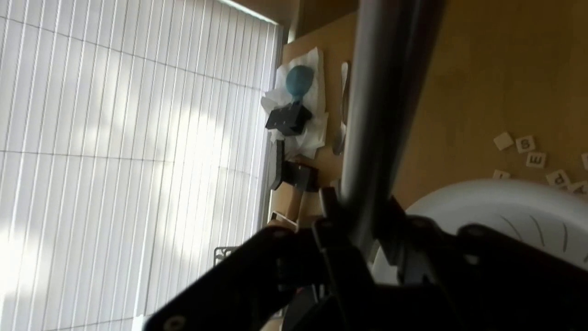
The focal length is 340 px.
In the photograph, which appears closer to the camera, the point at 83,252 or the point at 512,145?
the point at 512,145

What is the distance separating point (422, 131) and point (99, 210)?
62.0 cm

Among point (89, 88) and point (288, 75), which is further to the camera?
point (288, 75)

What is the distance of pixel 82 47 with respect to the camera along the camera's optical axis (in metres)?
0.634

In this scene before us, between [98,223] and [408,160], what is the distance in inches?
23.48

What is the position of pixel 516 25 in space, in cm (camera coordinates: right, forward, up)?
(29.5, 45.2, 19.1)

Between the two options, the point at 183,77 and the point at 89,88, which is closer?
the point at 89,88

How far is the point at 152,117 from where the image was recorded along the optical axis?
2.349 feet

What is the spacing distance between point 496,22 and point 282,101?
1.499ft

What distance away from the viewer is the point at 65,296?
63.4 centimetres

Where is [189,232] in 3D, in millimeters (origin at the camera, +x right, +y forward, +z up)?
(-245, 775, -150)

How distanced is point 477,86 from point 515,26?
8.7 cm

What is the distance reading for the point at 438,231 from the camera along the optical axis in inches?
4.91

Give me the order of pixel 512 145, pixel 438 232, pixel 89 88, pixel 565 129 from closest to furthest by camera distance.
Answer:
1. pixel 438 232
2. pixel 565 129
3. pixel 512 145
4. pixel 89 88

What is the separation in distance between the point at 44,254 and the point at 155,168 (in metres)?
0.247

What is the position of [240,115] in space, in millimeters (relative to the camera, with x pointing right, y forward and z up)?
(-140, 844, 131)

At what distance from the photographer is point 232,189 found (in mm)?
836

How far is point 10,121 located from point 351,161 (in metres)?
0.683

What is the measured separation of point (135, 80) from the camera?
0.693 m

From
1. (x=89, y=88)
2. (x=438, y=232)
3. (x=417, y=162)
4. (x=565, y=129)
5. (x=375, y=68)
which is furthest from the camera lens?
(x=89, y=88)

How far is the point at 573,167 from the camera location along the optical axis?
389 millimetres

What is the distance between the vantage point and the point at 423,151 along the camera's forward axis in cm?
54.1

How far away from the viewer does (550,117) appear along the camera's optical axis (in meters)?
0.412
